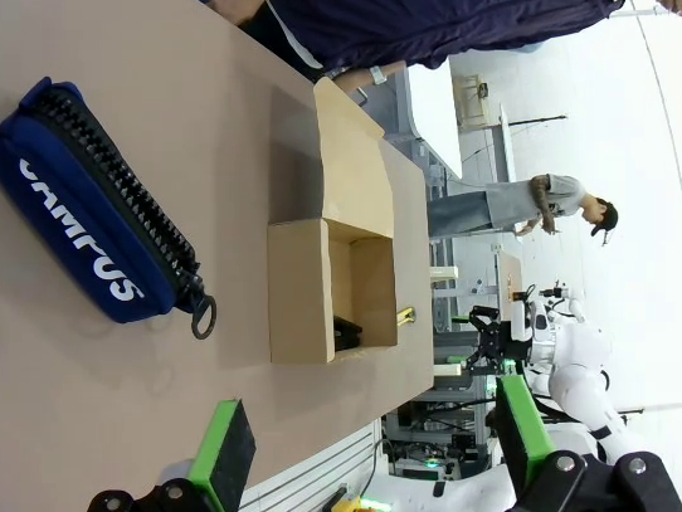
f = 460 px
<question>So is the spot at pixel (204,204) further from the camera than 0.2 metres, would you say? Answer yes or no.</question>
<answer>Yes</answer>
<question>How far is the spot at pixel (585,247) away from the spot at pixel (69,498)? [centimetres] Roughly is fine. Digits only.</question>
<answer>424</answer>
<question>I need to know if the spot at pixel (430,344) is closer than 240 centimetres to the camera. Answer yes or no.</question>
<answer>Yes</answer>
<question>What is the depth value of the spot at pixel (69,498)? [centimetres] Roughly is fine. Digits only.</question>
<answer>30</answer>
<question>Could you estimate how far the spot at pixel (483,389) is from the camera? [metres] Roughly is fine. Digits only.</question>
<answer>2.55</answer>
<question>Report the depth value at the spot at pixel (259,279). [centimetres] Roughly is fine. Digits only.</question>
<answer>58</answer>
